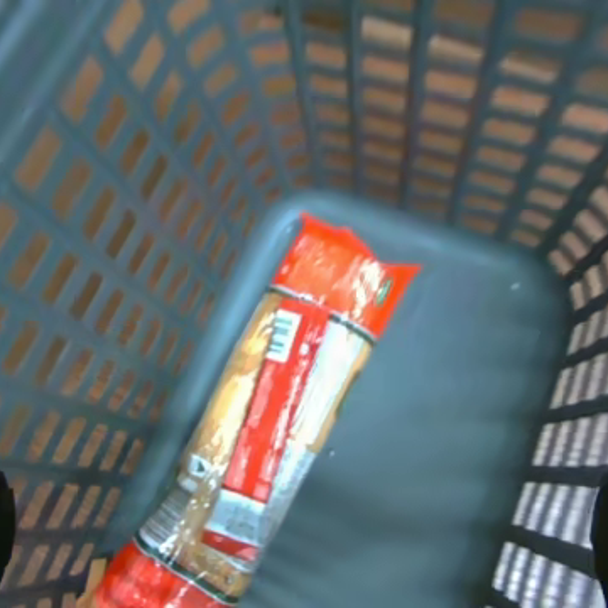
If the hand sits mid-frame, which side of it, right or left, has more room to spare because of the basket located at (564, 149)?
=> Left
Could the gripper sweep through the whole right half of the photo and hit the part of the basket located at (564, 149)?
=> Yes
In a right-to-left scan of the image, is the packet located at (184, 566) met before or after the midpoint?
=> After
